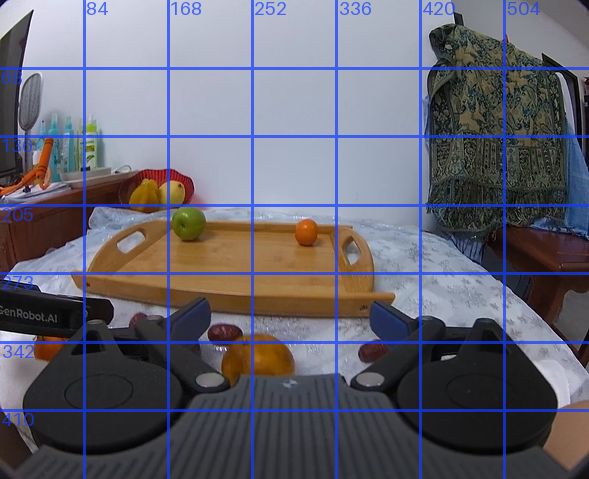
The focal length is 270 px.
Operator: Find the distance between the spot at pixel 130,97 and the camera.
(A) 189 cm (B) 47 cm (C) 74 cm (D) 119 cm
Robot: (C)
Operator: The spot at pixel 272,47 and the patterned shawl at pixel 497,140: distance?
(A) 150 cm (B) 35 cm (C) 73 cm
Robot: (C)
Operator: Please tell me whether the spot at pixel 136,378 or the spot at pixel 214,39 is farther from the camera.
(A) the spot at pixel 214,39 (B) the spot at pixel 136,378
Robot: (A)
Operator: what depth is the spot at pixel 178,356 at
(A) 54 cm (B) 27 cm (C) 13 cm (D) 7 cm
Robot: (D)
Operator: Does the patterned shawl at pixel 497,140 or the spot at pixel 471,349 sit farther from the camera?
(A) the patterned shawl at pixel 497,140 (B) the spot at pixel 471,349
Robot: (A)
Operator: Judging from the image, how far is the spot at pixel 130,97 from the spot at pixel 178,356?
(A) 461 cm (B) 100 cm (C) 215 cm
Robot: (B)
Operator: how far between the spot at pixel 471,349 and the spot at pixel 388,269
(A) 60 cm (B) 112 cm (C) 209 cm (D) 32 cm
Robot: (D)
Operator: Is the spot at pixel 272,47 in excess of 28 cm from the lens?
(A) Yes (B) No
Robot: (A)
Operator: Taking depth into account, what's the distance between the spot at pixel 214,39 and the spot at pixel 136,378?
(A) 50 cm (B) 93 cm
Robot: (B)
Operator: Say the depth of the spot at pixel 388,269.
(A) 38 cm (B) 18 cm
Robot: (A)
